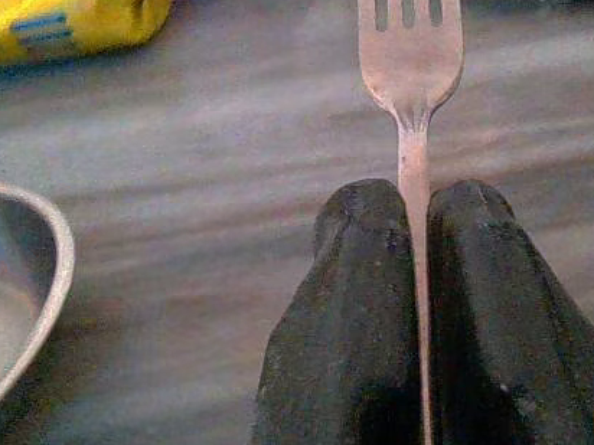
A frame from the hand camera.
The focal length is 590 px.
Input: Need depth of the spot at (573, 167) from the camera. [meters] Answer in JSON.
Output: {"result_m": 0.229}
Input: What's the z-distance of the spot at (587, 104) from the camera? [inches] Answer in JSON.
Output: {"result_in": 10.6}
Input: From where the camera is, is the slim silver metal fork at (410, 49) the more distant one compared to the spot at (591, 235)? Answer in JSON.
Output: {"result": false}
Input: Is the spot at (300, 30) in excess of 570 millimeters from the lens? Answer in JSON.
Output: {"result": false}
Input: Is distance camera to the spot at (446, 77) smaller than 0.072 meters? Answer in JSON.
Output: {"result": false}
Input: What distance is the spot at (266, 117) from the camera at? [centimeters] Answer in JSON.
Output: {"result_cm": 30.6}
